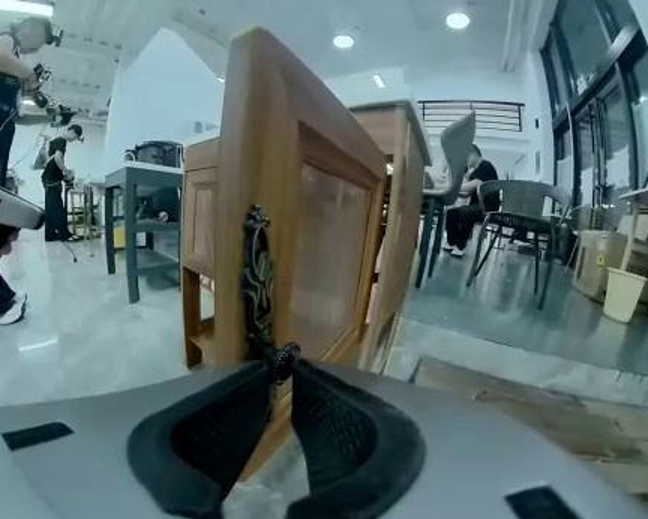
1. Tell me how far into the scene point (126, 182) sits, measured from the camera. In millimeters, please. Just the number.
826
2. What's the camera's distance to the dark ornate handle located at (255, 270)? In millimeters, please. Just the number.
103
3. Let me know how far beyond point (231, 318) point (353, 74) sits along the viewing direction. In millimeters, please. Just the number.
4872
4. Can you measure point (177, 50) to the dark ornate handle located at (255, 270)? In millimeters, please. Just the number.
4558
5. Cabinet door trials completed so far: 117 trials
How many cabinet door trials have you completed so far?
I have completed 117 cabinet door trials so far.
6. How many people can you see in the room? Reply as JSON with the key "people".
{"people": 3}
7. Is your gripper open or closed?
Your question's answer is that my gripper is closed on the knob of the dark handle.
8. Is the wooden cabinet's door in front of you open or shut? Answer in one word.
Open
